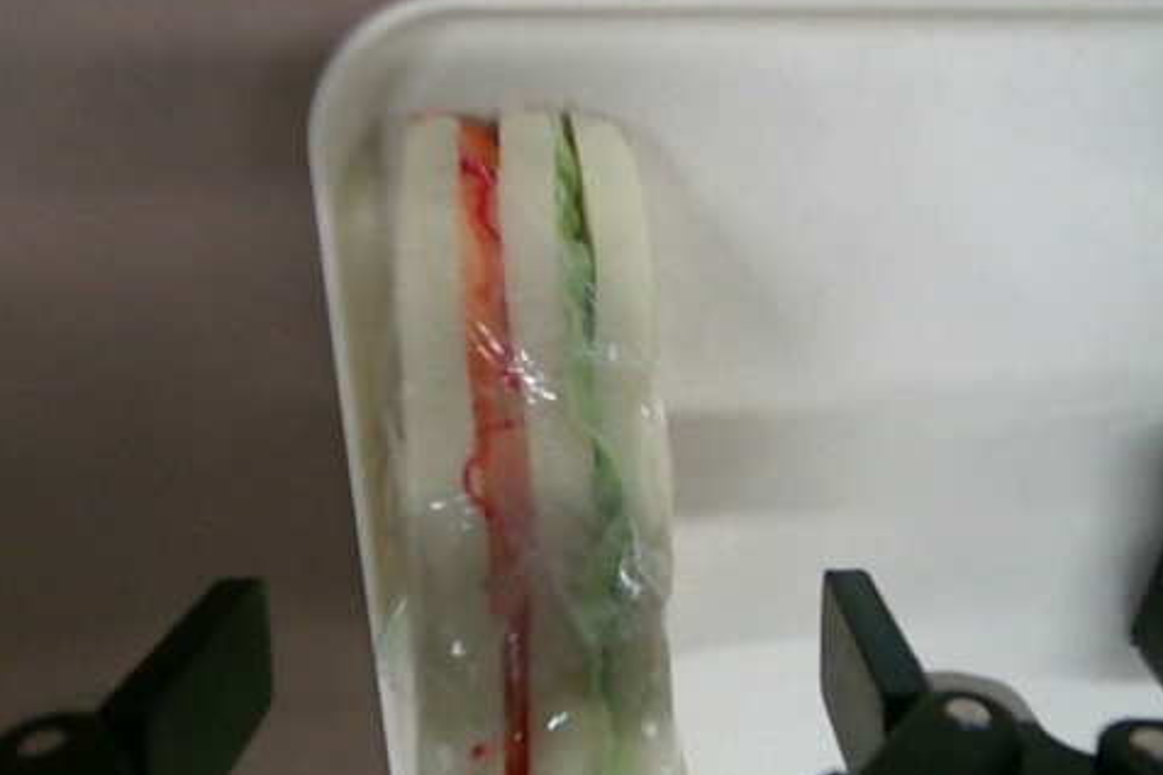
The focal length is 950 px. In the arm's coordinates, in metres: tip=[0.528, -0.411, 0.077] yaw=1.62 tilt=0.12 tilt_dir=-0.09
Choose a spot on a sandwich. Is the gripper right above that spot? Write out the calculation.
Sandwich: pixel (525, 410)
Spot straight below the gripper: (601, 552)
Offset right in the picture ~ -0.014 m
Offset up in the picture ~ 0.025 m
Picture right, in the arm's axes = (cos(yaw), sin(yaw)) = (cos(1.62), sin(1.62)) = (-0.049, 0.999)
Picture up, in the arm's axes = (-sin(yaw), cos(yaw)) = (-0.999, -0.049)
Move = offset right * picture right + offset up * picture up = -0.014 * (-0.049, 0.999) + 0.025 * (-0.999, -0.049) = (-0.024, -0.015) m
New position = tip + move = (0.528, -0.411) + (-0.024, -0.015) = (0.504, -0.426) m
Distance to move = sqrt((-0.024)**2 + (-0.015)**2) = 0.028 m
Lined up (within 0.02 m)? 0.028 >= 0.02, so no
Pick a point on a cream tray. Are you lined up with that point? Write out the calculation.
Cream tray: pixel (978, 218)
Spot straight below the gripper: (601, 552)
Offset right in the picture ~ 0.084 m
Offset up in the picture ~ 0.047 m
Picture right, in the arm's axes = (cos(yaw), sin(yaw)) = (cos(1.62), sin(1.62)) = (-0.049, 0.999)
Picture up, in the arm's axes = (-sin(yaw), cos(yaw)) = (-0.999, -0.049)
Move = offset right * picture right + offset up * picture up = 0.084 * (-0.049, 0.999) + 0.047 * (-0.999, -0.049) = (-0.051, 0.082) m
New position = tip + move = (0.528, -0.411) + (-0.051, 0.082) = (0.477, -0.329) m
Distance to move = sqrt((-0.051)**2 + 0.082**2) = 0.097 m
Lined up (within 0.02 m)? 0.097 >= 0.02, so no
